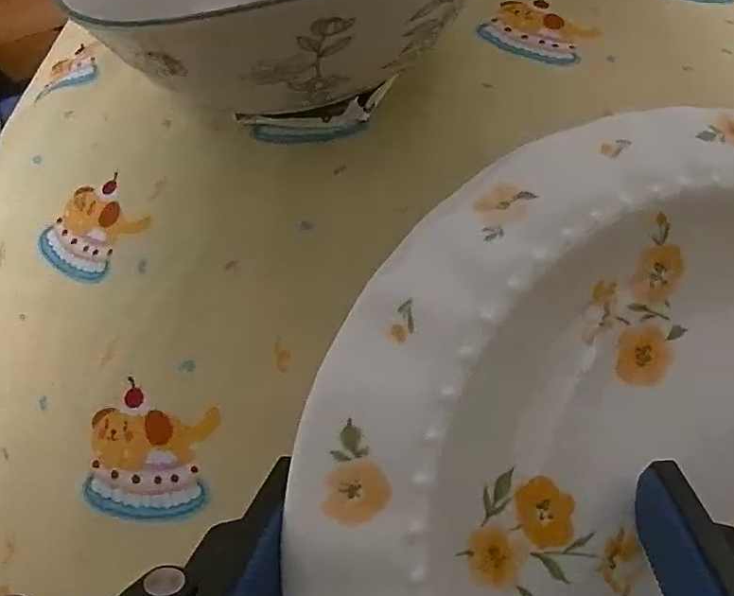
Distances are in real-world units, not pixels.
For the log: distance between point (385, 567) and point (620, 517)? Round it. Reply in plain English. Point (385, 567) and point (620, 517) are 2 in apart.
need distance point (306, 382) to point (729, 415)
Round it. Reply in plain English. From point (306, 382) to point (729, 415) it is 4 in.
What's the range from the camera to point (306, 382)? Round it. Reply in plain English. From where the picture was taken, point (306, 382) is about 6 in away.
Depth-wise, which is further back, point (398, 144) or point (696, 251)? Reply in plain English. Between point (398, 144) and point (696, 251), the more distant from the lens is point (398, 144).
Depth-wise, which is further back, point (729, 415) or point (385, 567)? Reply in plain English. Seen from the camera, of point (729, 415) and point (385, 567) the further one is point (729, 415).
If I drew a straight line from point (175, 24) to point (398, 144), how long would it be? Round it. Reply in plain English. From point (175, 24) to point (398, 144) it is 3 in.
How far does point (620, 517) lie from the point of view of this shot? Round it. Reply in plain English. Point (620, 517) has a depth from the camera of 4 in.
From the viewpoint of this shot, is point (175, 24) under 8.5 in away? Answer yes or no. yes
